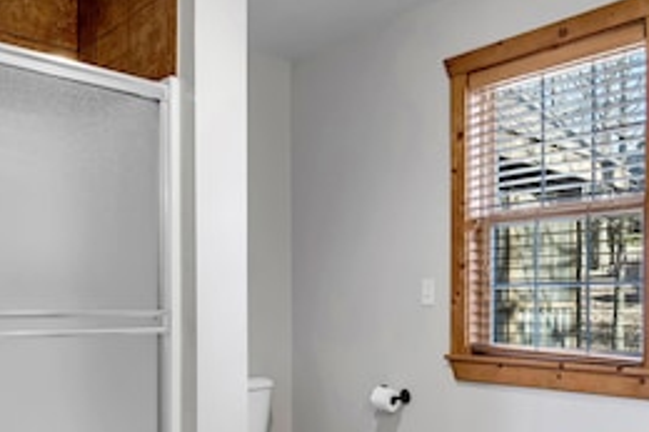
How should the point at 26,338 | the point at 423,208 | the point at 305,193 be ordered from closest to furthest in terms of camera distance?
1. the point at 26,338
2. the point at 423,208
3. the point at 305,193

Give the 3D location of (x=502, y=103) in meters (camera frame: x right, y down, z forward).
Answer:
(0.76, -0.45, 2.74)

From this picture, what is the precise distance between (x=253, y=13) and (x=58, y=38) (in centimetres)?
83

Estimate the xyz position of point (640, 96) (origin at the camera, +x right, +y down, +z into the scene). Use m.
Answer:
(1.11, -0.42, 2.23)

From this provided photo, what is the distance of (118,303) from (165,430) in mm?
464

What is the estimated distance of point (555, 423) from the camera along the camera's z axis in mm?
2300

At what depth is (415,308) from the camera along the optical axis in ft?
9.71

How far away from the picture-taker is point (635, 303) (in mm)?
2159

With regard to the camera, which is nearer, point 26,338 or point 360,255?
point 26,338

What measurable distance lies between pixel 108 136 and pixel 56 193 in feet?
0.85

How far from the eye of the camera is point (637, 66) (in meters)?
2.26

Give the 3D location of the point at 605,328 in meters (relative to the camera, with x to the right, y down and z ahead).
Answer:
(1.04, 0.41, 2.24)

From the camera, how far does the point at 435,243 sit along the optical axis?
2.88m

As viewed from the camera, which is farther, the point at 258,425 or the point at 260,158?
the point at 260,158

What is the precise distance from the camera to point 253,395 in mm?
3098

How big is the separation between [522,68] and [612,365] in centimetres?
122

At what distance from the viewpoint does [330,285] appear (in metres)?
3.45

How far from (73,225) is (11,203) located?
180mm

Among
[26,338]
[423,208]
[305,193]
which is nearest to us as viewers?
[26,338]

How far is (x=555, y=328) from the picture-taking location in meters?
2.42

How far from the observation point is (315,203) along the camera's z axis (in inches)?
142

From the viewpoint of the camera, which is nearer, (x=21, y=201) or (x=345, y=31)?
(x=21, y=201)

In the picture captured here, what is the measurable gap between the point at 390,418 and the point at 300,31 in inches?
76.3
